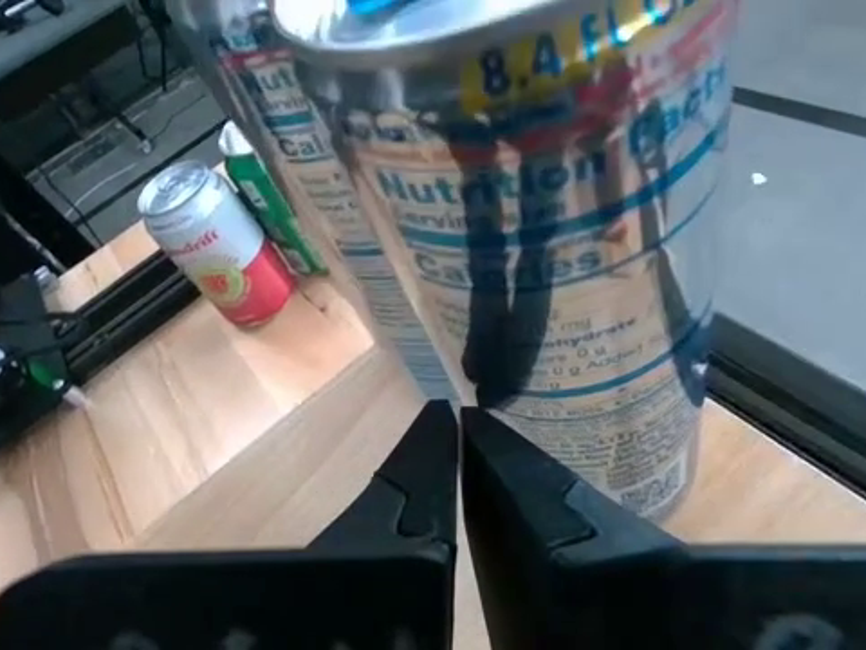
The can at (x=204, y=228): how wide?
2.4 in

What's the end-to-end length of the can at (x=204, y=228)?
5.2 in

